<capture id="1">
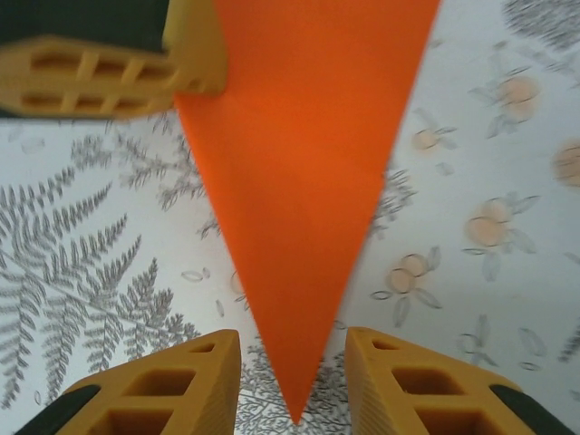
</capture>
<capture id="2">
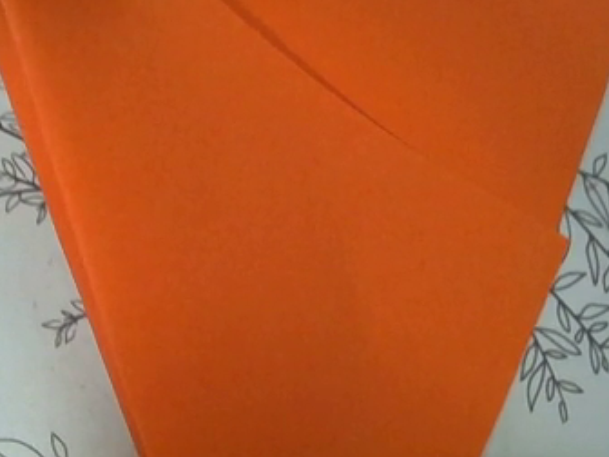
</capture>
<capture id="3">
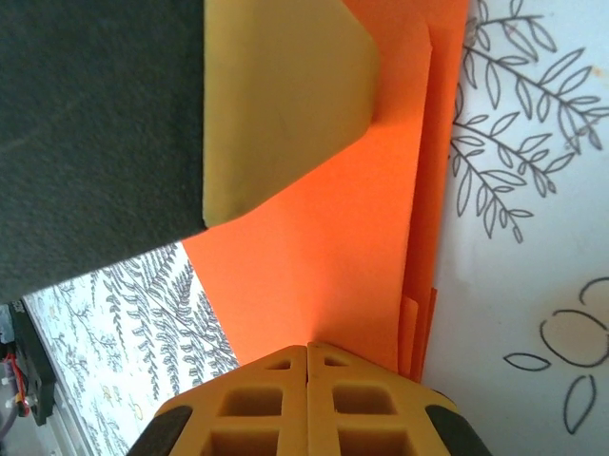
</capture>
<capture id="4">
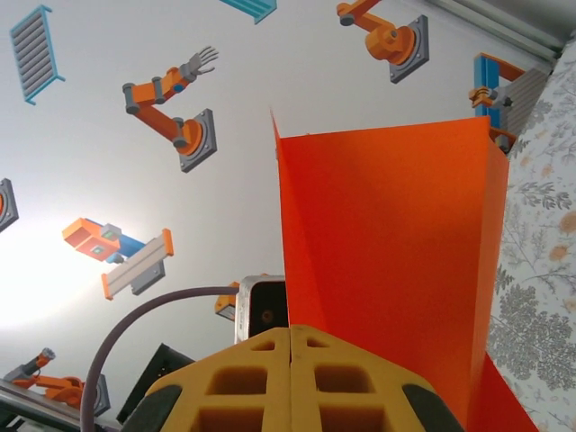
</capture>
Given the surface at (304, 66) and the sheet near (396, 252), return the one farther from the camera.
surface at (304, 66)

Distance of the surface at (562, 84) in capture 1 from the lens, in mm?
143

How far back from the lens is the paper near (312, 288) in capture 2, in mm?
96

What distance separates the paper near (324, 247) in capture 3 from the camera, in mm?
88

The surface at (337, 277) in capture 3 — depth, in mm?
87

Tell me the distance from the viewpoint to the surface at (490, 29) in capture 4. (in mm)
623

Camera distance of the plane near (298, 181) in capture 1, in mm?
143

